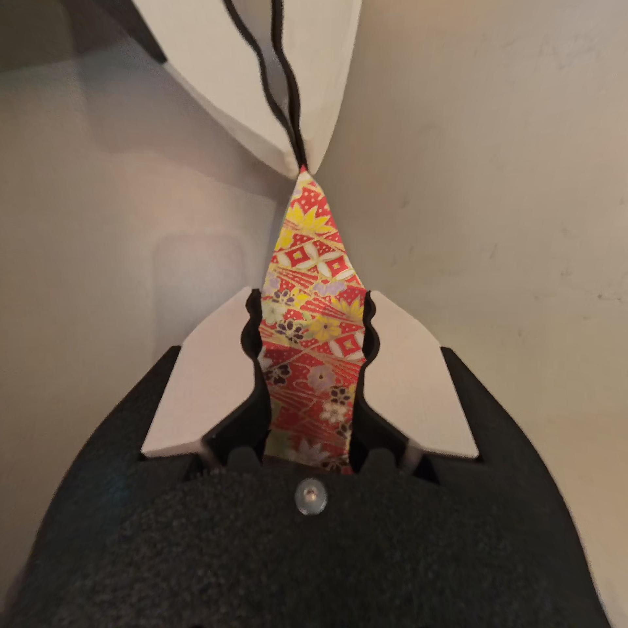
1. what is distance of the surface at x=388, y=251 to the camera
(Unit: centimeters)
around 14.7 cm
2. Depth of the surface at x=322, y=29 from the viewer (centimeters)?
around 7.6 cm
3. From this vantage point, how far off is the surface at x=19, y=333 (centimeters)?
around 14.2 cm
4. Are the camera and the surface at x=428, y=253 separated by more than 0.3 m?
no
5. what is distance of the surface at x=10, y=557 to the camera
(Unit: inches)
around 5.3 in
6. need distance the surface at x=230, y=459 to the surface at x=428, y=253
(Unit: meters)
around 0.138 m
